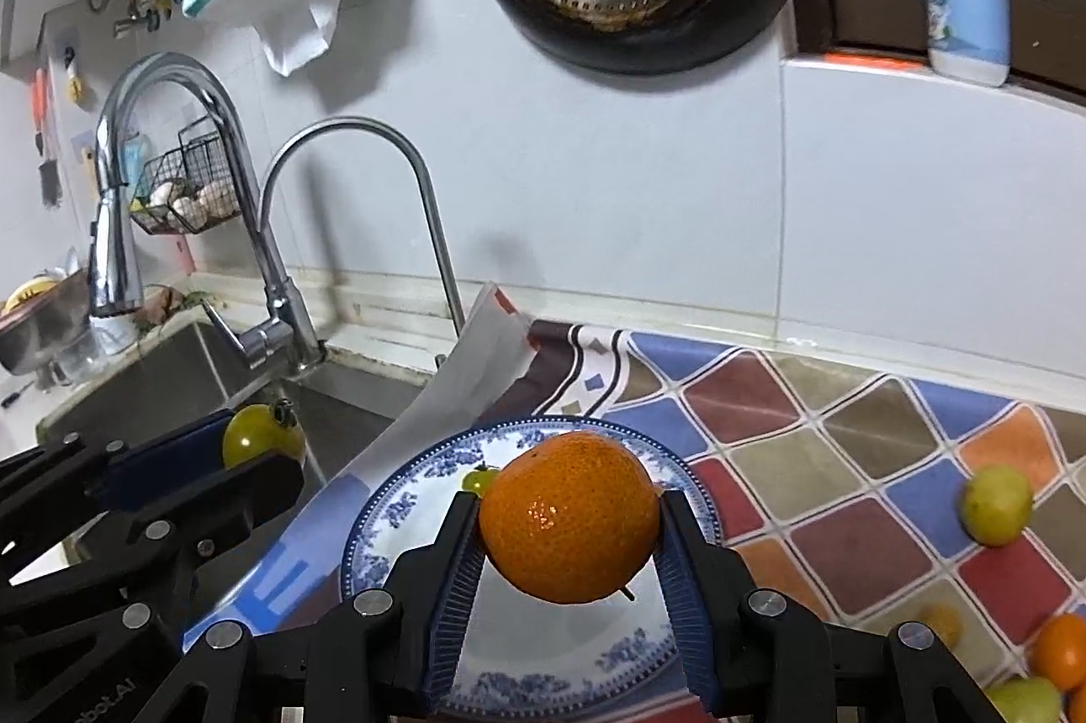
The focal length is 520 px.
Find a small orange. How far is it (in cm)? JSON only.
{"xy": [568, 520], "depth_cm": 9.5}
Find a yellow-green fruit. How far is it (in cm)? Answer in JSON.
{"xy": [998, 498], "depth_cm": 21.0}
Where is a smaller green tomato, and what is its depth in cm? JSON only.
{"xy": [259, 430], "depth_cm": 13.5}
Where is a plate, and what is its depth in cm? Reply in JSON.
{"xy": [530, 661], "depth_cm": 21.8}
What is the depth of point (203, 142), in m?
0.608
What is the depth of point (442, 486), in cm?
32.8
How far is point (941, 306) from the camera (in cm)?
28.6
